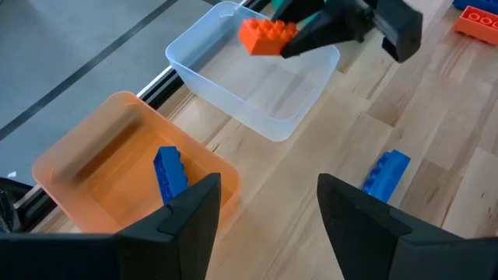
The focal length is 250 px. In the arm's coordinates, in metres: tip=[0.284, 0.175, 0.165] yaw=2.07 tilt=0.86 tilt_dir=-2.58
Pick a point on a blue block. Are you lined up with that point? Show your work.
Blue block: at (386, 173)
Going straight down, the gripper lands at: (274, 243)
Gap right in the picture ≈ 0.119 m
Gap up in the picture ≈ 0.061 m
Picture right, in the arm's axes = (cos(yaw), sin(yaw)) = (cos(2.07), sin(2.07)) = (-0.479, 0.878)
Picture up, in the arm's axes = (-sin(yaw), cos(yaw)) = (-0.878, -0.479)
Move = gap right * picture right + gap up * picture up = 0.119 * (-0.479, 0.878) + 0.061 * (-0.878, -0.479) = (-0.111, 0.075) m
Target = tip + move = (0.284, 0.175) + (-0.111, 0.075) = (0.173, 0.250) m
Length of the move = sqrt((-0.111)^2 + 0.075^2) = 0.134 m
Lined up (within 0.02 m)? 0.134 >= 0.02, so no
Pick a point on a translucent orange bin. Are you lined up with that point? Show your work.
Translucent orange bin: at (94, 172)
Going straight down, the gripper lands at: (274, 243)
Gap right in the picture ≈ -0.219 m
Gap up in the picture ≈ 0.083 m
Picture right, in the arm's axes = (cos(yaw), sin(yaw)) = (cos(2.07), sin(2.07)) = (-0.479, 0.878)
Picture up, in the arm's axes = (-sin(yaw), cos(yaw)) = (-0.878, -0.479)
Move = gap right * picture right + gap up * picture up = -0.219 * (-0.479, 0.878) + 0.083 * (-0.878, -0.479) = (0.032, -0.232) m
Target = tip + move = (0.284, 0.175) + (0.032, -0.232) = (0.316, -0.057) m
Length of the move = sqrt(0.032^2 + (-0.232)^2) = 0.234 m
Lined up (within 0.02 m)? 0.234 >= 0.02, so no
